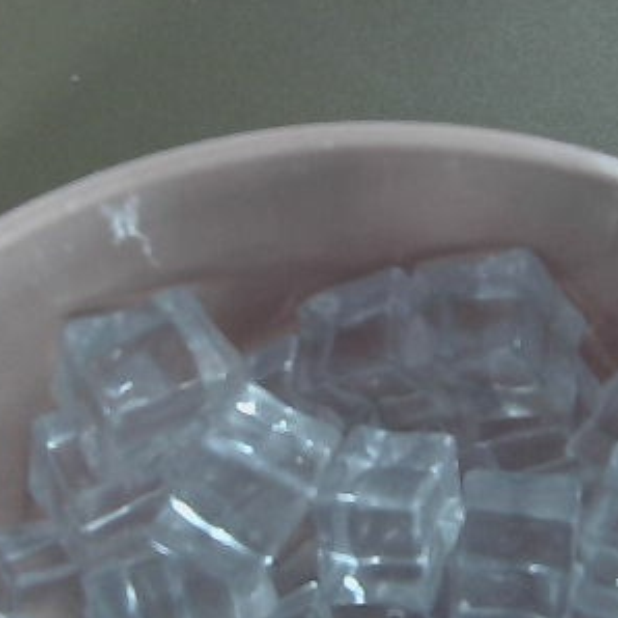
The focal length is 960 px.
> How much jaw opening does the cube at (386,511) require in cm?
Approx. 2.5 cm
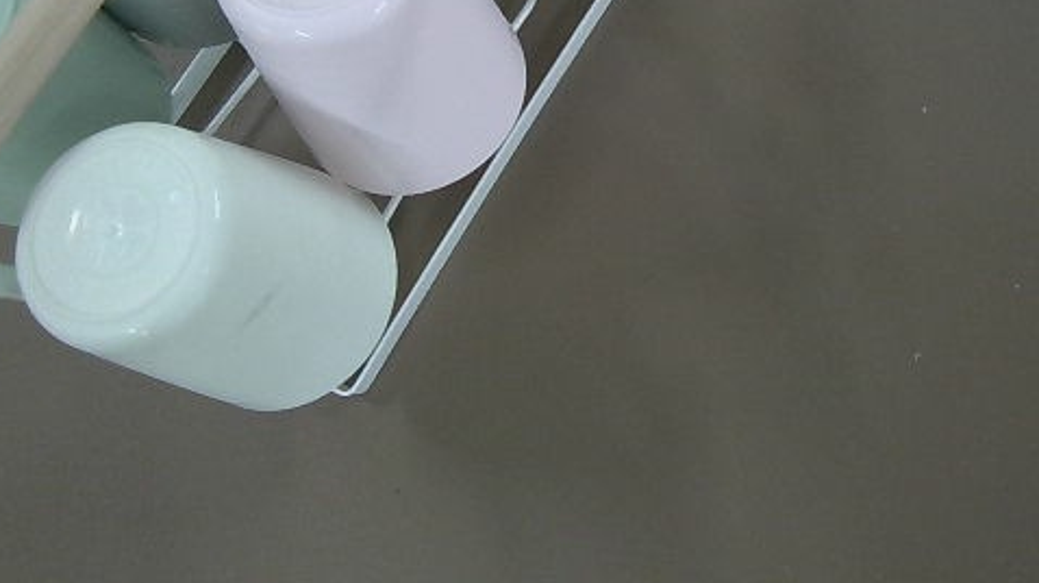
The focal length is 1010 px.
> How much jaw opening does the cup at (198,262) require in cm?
Approx. 6.2 cm
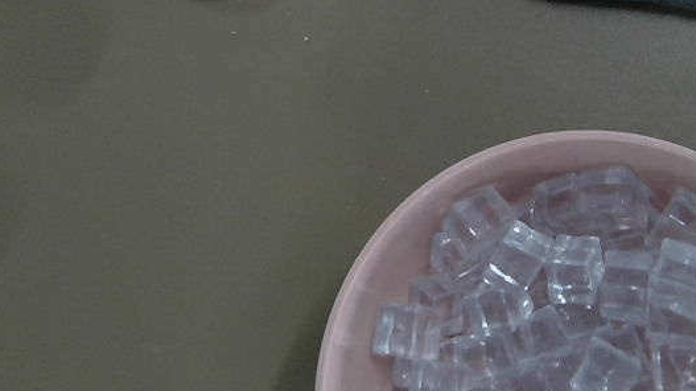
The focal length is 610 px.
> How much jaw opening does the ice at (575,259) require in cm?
Approx. 2.4 cm
